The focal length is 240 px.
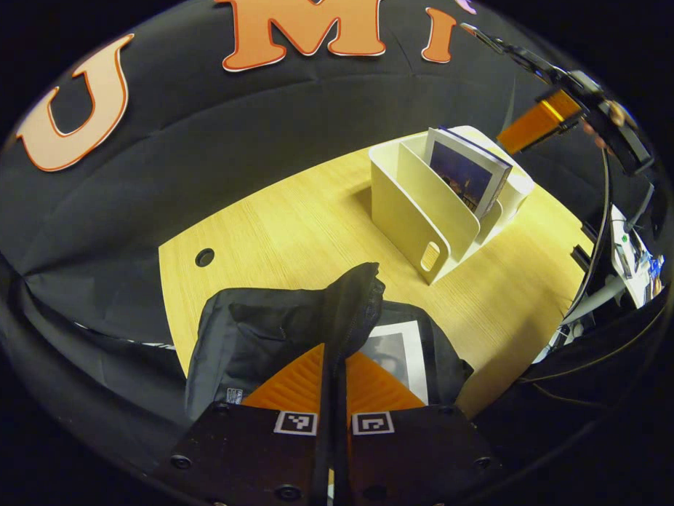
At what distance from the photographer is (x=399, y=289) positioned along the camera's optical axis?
415 mm

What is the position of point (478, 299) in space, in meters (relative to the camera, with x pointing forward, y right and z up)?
(0.387, 0.277, -0.101)

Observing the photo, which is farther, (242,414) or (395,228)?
(395,228)

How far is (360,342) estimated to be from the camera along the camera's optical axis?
0.444 ft

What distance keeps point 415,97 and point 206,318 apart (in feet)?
2.657

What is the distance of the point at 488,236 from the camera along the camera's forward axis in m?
0.416

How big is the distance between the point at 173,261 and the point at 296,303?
39.4 cm

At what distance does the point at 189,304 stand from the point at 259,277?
0.186 m

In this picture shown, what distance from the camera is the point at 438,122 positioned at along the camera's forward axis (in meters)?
0.664

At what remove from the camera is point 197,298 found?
43.8 cm

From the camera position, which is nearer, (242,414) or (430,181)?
(242,414)

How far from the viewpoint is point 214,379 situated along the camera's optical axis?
0.894ft

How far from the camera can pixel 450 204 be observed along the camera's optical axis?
0.367m

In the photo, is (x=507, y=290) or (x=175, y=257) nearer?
(x=507, y=290)

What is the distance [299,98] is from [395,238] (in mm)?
404

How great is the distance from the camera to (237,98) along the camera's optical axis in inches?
12.90

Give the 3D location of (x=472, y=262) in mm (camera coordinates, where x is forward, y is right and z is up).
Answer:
(433, 289, -21)

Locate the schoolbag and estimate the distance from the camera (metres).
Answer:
(270, 333), 0.339 metres
